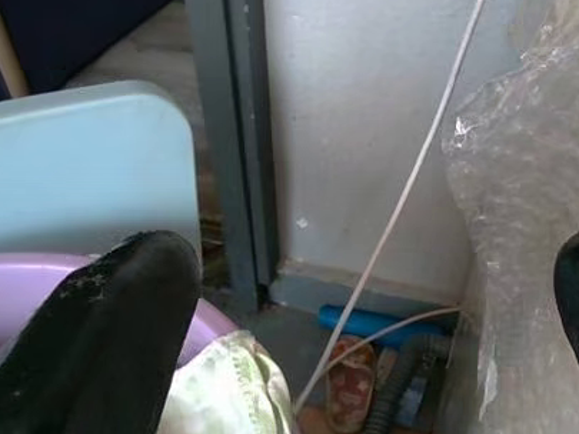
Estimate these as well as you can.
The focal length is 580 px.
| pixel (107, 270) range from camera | 8.2 cm |
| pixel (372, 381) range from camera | 85.2 cm |
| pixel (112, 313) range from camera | 7.2 cm |
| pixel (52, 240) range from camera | 38.2 cm |
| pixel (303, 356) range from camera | 90.9 cm |
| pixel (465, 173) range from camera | 15.8 cm |
